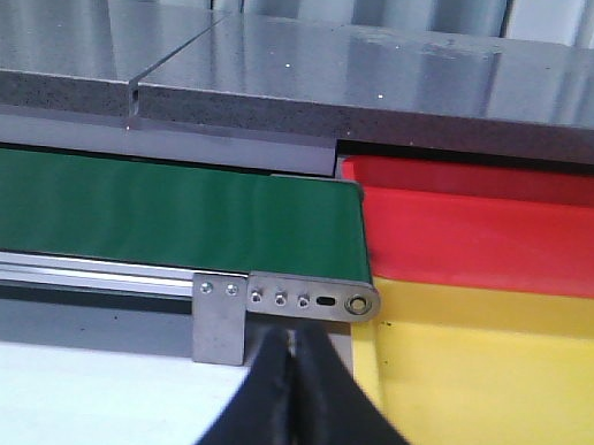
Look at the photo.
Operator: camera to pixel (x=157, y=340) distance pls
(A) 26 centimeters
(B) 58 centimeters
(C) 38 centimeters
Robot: (C) 38 centimeters
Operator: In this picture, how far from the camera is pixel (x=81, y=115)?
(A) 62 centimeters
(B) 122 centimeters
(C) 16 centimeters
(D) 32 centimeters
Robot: (A) 62 centimeters
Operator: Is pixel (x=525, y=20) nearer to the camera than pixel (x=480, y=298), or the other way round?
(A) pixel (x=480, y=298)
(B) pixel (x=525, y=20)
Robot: (A) pixel (x=480, y=298)
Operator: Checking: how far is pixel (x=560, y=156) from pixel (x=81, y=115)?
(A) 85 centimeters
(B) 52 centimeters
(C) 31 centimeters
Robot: (B) 52 centimeters
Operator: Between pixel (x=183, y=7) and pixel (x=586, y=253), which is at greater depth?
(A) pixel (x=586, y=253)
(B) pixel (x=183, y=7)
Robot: (B) pixel (x=183, y=7)
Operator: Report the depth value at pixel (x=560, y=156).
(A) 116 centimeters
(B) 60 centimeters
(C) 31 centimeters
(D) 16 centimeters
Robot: (B) 60 centimeters
